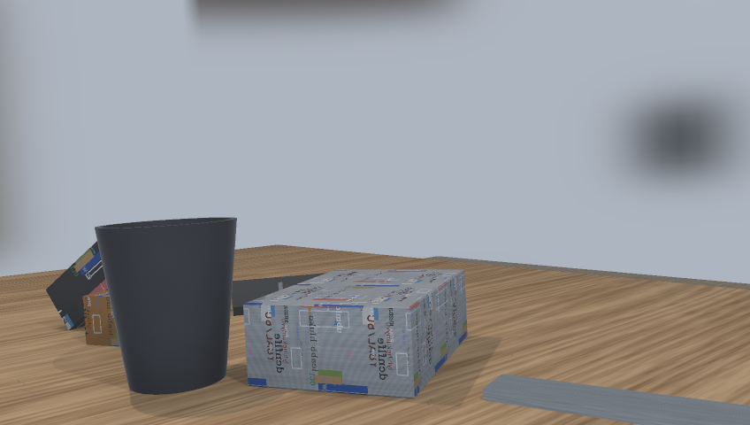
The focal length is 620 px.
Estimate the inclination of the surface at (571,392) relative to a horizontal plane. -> around 0 deg
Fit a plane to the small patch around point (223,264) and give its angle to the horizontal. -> around 83 deg
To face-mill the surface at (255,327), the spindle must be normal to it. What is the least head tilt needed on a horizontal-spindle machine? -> around 0 deg
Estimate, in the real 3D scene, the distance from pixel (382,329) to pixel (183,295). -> around 11 cm
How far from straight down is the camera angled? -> around 87 deg
